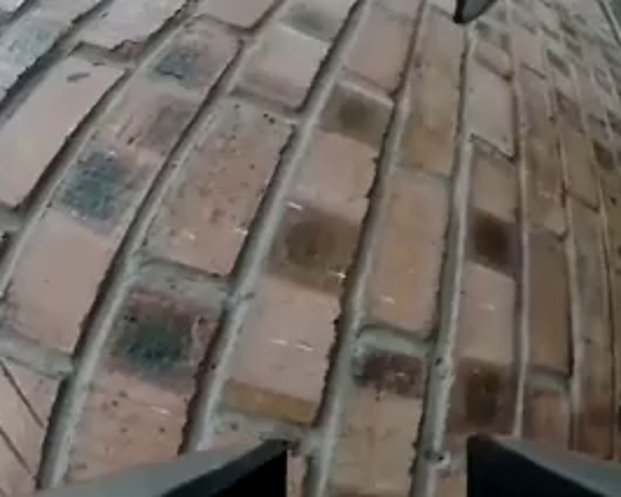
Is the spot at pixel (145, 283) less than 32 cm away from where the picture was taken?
Yes.
